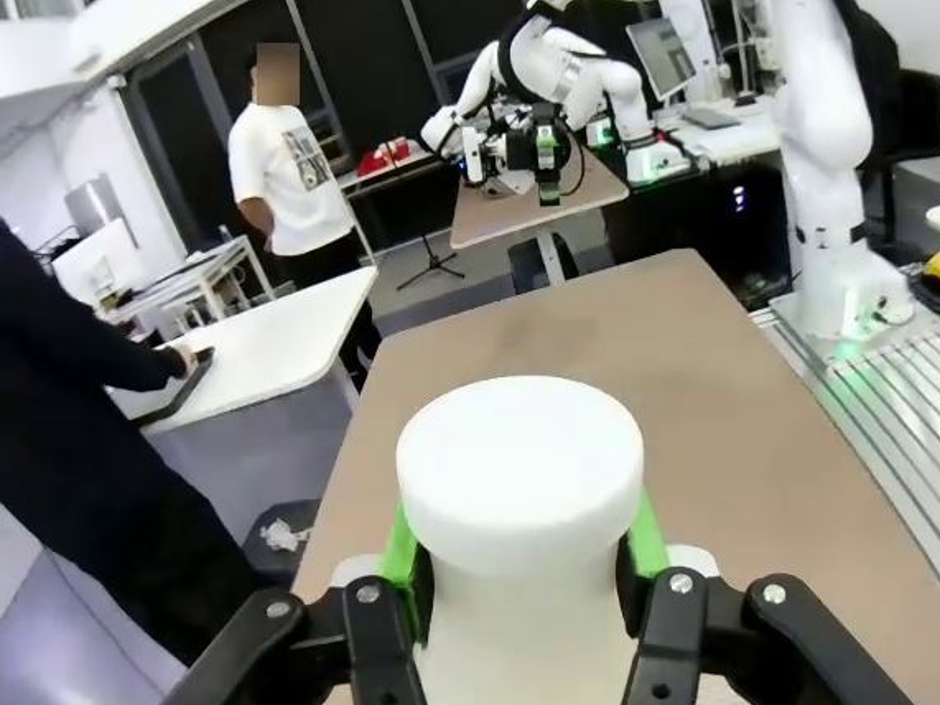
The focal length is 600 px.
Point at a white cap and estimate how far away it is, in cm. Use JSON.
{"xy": [521, 468], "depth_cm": 11.2}
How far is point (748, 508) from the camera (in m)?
0.498
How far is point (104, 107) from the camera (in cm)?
385.8
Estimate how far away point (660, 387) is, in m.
0.700
